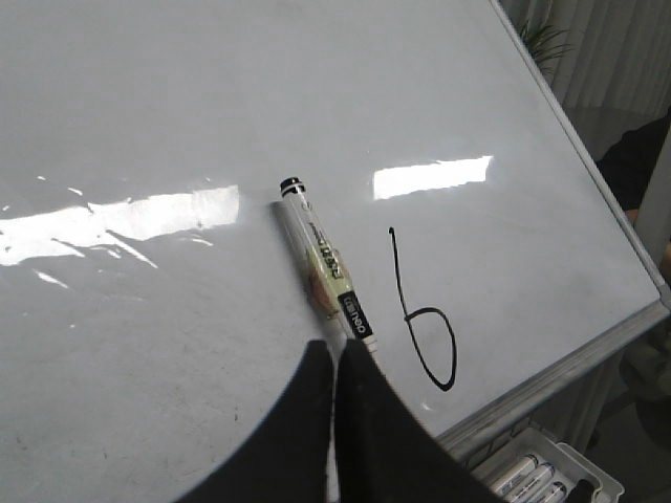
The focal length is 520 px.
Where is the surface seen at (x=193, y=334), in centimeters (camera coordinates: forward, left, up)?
(26.3, 7.2, -5.3)

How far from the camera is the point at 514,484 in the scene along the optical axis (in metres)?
0.500

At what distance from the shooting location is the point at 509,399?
364 millimetres

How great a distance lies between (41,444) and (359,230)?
21.7cm

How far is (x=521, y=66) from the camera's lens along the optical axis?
609 mm

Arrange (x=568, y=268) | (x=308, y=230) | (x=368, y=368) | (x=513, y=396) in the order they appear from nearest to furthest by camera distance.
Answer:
(x=368, y=368) → (x=308, y=230) → (x=513, y=396) → (x=568, y=268)

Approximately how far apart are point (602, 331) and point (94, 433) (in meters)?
0.419

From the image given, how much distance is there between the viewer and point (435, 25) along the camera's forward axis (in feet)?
1.753

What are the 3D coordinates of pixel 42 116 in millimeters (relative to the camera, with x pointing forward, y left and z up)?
(266, 150, 58)

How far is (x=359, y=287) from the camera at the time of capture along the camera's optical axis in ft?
1.098

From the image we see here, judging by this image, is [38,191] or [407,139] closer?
[38,191]

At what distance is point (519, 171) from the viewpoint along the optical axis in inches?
19.82

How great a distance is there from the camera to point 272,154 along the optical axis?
1.117 ft

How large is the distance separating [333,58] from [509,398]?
290 millimetres

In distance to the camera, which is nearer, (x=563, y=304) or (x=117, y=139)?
(x=117, y=139)

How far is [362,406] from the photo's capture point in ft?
0.276

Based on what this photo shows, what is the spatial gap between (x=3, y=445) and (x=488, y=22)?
60.3cm

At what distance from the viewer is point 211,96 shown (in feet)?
1.089

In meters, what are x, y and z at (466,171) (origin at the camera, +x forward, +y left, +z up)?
(0.455, -0.114, 0.052)

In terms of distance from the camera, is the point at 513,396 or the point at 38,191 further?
the point at 513,396

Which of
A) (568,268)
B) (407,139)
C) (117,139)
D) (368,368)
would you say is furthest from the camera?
(568,268)

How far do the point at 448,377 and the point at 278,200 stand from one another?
162 mm

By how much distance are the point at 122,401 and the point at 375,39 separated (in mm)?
362
